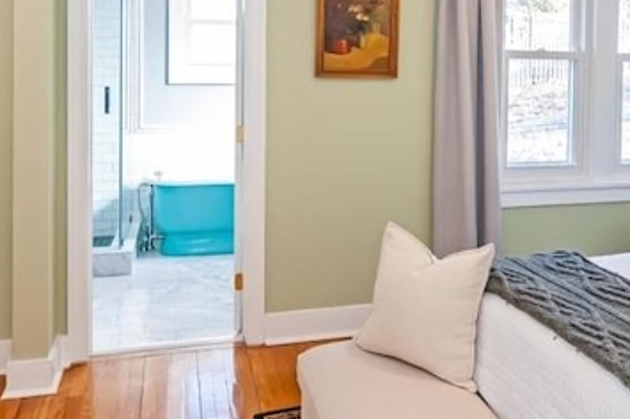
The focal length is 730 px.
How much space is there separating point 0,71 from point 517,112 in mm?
2562

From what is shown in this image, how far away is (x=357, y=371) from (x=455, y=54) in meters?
1.92

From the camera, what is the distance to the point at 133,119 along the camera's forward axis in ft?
19.6

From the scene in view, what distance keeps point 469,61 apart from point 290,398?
1.83 meters

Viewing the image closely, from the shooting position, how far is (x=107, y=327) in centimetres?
413

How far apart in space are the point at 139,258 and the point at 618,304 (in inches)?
167

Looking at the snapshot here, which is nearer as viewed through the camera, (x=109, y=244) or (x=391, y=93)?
(x=391, y=93)

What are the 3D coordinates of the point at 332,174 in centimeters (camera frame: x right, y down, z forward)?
(9, -18, 371)

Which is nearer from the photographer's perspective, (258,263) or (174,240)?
(258,263)

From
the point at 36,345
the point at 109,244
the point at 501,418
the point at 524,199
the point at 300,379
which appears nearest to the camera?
the point at 501,418

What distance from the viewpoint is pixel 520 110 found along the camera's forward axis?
397 cm

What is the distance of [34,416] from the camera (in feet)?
10.0

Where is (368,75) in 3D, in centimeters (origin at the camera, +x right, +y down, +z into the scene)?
(27, -68, 366)

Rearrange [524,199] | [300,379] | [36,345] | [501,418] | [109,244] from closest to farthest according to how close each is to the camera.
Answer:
[501,418] < [300,379] < [36,345] < [524,199] < [109,244]

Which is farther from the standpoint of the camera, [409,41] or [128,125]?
[128,125]

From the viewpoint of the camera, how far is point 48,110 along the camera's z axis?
3.21 meters

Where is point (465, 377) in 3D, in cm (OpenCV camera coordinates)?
(46, 51, 224)

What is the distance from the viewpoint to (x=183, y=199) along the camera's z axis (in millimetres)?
5851

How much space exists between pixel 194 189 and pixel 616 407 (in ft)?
15.0

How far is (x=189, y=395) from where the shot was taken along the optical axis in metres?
3.20

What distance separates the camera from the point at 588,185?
4.03 m

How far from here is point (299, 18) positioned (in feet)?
11.7

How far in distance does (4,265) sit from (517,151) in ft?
8.58
